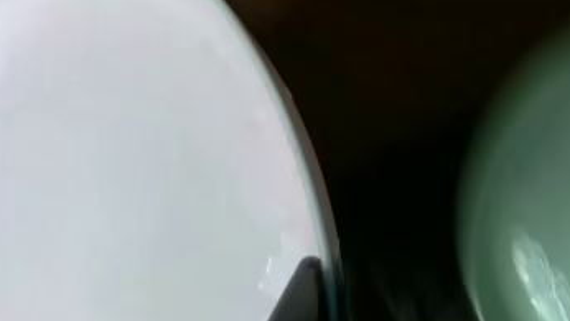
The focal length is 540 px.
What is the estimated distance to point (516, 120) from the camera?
216 millimetres

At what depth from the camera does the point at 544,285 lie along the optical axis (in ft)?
0.708

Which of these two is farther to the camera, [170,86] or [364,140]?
[364,140]

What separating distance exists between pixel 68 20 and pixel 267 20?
172 millimetres

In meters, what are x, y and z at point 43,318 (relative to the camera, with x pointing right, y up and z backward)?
(-0.063, -0.041, -0.151)

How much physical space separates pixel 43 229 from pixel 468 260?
0.165 m

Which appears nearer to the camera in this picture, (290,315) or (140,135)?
(290,315)

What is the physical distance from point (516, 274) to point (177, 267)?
0.502 feet

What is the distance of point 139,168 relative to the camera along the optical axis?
132mm

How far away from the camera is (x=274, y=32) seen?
0.294 metres

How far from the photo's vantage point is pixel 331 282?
84 millimetres

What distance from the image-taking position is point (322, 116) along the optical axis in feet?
0.910

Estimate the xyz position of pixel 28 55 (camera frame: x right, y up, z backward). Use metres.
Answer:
(-0.068, 0.028, -0.144)

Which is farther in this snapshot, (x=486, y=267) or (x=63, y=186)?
(x=486, y=267)

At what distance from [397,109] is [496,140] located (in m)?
0.054

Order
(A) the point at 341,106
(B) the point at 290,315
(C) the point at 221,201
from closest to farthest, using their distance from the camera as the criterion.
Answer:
(B) the point at 290,315 < (C) the point at 221,201 < (A) the point at 341,106

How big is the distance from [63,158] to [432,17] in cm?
18.4

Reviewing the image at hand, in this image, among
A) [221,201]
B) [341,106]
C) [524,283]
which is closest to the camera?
[221,201]

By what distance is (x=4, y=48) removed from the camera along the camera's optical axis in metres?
0.148

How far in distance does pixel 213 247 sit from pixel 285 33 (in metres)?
0.190

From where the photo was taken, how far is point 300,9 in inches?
11.31

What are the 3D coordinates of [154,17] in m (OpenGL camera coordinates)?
(-0.030, 0.033, -0.123)

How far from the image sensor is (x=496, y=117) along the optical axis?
0.230 metres
